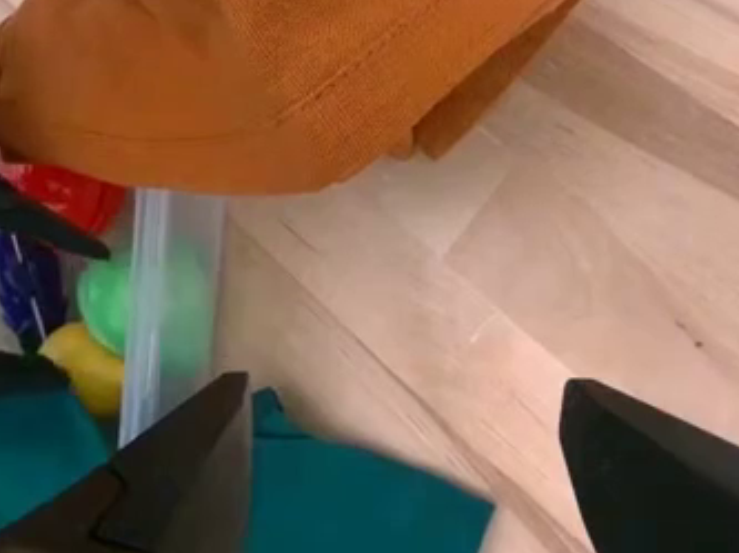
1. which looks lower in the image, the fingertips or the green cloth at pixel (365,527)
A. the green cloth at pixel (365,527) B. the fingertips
A
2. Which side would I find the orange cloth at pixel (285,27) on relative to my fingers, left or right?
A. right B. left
B
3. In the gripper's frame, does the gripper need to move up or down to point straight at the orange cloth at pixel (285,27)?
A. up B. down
A
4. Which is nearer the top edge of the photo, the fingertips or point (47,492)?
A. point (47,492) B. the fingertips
B
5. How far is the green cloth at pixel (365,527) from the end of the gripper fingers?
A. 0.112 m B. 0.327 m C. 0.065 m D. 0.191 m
D
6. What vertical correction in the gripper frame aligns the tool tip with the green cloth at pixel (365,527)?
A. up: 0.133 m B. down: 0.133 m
B
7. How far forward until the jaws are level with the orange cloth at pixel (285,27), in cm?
1.7 cm
